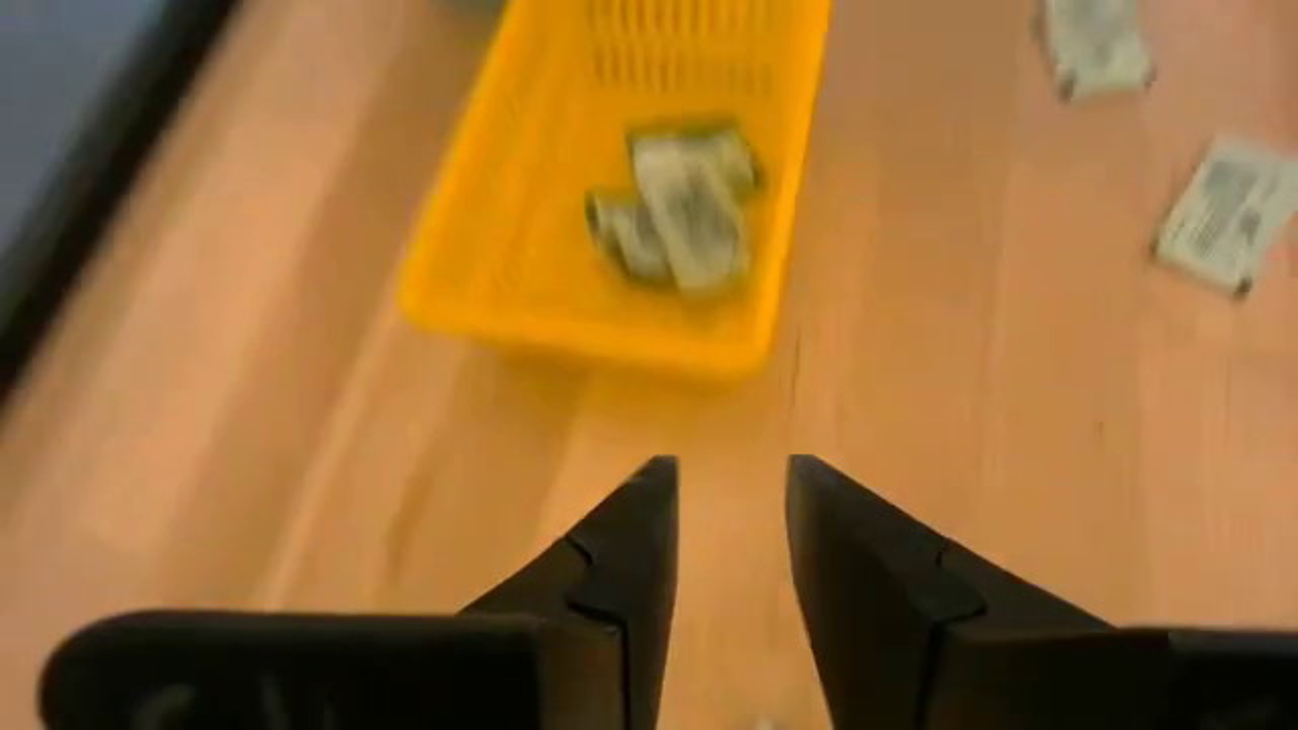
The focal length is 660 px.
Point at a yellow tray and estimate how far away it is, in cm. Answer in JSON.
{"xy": [605, 67], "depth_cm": 27.8}
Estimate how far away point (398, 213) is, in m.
0.274
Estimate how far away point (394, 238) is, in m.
0.270
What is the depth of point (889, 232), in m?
0.249
